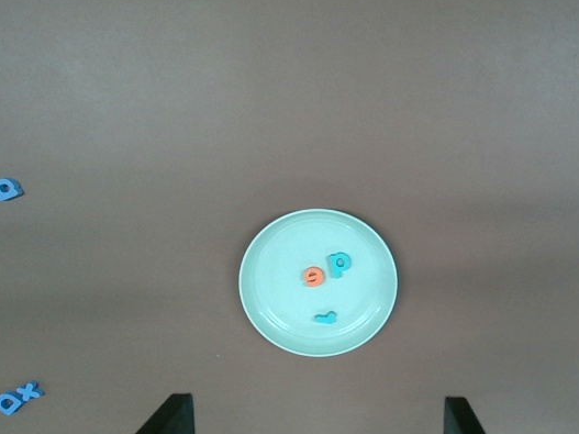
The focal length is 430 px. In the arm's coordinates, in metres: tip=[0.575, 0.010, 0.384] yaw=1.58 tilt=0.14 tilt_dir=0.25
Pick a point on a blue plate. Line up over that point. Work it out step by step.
Blue plate: at (318, 277)
Where the gripper would land: (328, 222)
Gap right in the picture ≈ -0.016 m
Gap up in the picture ≈ -0.073 m
Picture right, in the arm's axes = (cos(yaw), sin(yaw)) = (cos(1.58), sin(1.58)) = (-0.009, 1.000)
Picture up, in the arm's axes = (-sin(yaw), cos(yaw)) = (-1.000, -0.009)
Move = gap right × picture right + gap up × picture up = -0.016 × (-0.009, 1.000) + (-0.073) × (-1.000, -0.009) = (0.073, -0.015) m
Target = tip + move = (0.575, 0.010) + (0.073, -0.015) = (0.648, -0.005) m
Length of the move = √(0.073² + (-0.015)²) = 0.075 m
Lined up already (within 0.02 m)? 0.075 ≥ 0.02, so no
